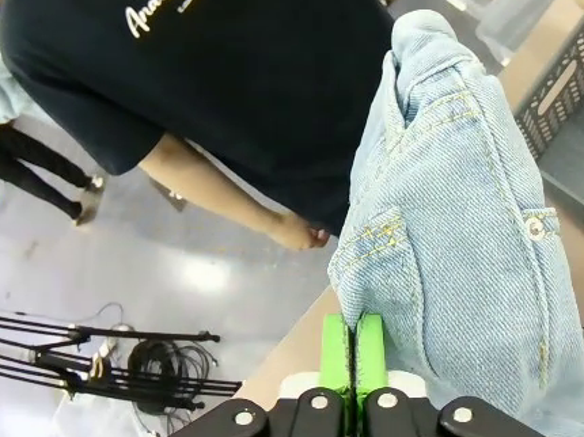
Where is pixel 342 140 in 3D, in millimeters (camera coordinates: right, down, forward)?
(72, -110, 688)

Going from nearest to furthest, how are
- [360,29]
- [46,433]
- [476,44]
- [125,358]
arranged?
1. [360,29]
2. [476,44]
3. [125,358]
4. [46,433]

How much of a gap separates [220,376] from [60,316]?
1.412 m

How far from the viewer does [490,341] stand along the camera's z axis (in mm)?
133

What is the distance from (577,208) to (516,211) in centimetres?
45.5

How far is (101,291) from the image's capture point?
2.561 metres

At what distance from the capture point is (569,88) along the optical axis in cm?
52.0

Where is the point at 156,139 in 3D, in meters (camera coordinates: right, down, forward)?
(-0.171, -0.098, 0.600)

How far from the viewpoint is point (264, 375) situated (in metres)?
0.735

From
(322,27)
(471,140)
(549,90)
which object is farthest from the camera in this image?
(322,27)

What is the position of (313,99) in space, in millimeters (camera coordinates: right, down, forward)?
(26, -153, 621)

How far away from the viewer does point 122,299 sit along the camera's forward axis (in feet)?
7.938

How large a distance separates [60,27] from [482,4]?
1616 mm

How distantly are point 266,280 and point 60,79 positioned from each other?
1.470 metres

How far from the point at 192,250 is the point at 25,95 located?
1.005 metres

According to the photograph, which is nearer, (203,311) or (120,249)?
(203,311)

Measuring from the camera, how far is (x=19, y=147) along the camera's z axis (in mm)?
2425

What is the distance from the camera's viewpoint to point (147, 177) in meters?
2.590

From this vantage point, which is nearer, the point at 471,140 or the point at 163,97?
the point at 471,140

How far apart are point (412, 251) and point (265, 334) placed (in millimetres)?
1765

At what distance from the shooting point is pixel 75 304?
268.5cm

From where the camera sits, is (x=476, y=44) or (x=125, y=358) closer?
(x=476, y=44)

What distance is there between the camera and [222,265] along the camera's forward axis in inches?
81.66
